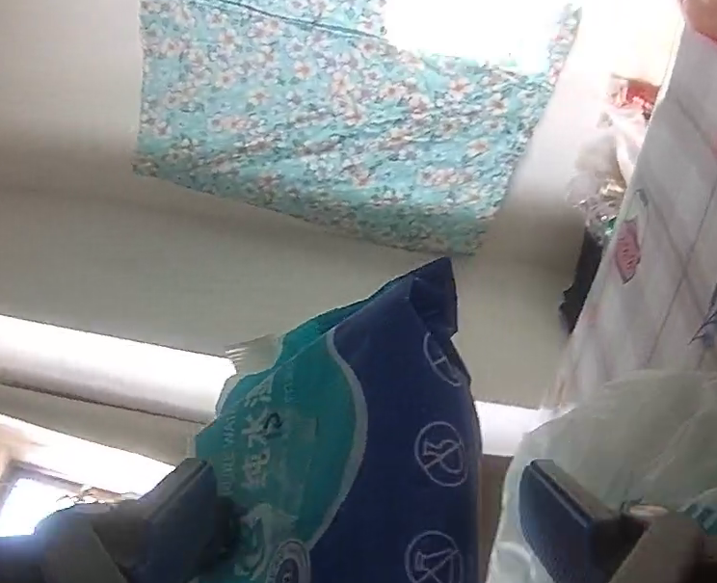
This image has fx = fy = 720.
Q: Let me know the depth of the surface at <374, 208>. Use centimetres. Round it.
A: 208 cm.
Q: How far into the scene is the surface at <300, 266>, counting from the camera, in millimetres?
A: 2099 mm.
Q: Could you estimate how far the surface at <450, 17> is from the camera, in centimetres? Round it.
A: 172 cm.
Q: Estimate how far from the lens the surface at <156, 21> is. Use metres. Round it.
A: 1.86 m.
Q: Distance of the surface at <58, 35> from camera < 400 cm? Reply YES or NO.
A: YES.
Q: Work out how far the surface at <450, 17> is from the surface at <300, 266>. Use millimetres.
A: 826 mm.
